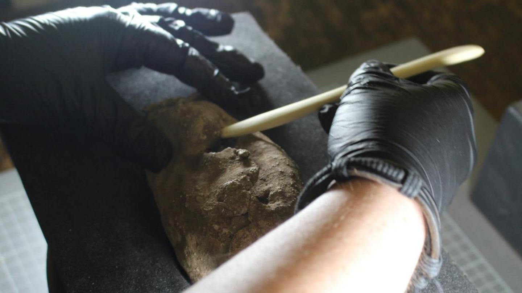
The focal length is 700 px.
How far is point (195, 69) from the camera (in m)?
0.497
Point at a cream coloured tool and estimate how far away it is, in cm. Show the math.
Pixel: (336, 92)
Edges: (221, 134), (480, 47)
Size in the image = √((480 - 221)² + (134 - 47)²) = 273 px
Physical size ≈ 18.2 cm
Depth = focal length · physical size / size in the image = 700 · 18.2 / 273 = 46.7 cm
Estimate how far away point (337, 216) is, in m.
0.340
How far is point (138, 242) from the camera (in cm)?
44.5
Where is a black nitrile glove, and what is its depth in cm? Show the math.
Pixel: (401, 143)
Edges: (367, 62), (437, 273)
Size in the image = √((437 - 367)² + (273 - 62)²) = 222 px
Physical size ≈ 12.4 cm
Depth = focal length · physical size / size in the image = 700 · 12.4 / 222 = 39.1 cm
